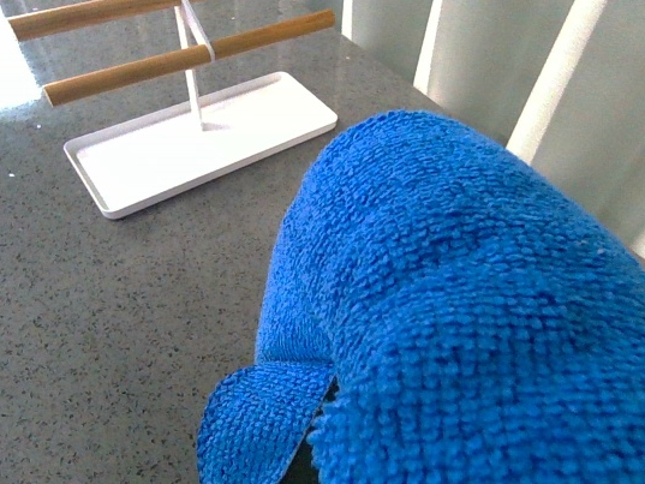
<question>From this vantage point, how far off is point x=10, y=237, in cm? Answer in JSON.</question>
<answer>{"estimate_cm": 37.7}</answer>
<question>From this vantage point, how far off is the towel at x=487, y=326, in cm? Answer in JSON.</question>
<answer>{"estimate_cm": 6.0}</answer>
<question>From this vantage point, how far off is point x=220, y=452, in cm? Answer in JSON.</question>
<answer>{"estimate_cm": 9.8}</answer>
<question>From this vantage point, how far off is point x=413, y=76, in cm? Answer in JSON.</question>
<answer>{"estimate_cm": 56.7}</answer>
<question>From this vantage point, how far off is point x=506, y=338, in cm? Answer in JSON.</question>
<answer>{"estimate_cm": 5.9}</answer>
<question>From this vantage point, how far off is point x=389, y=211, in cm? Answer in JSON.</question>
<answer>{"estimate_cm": 7.5}</answer>
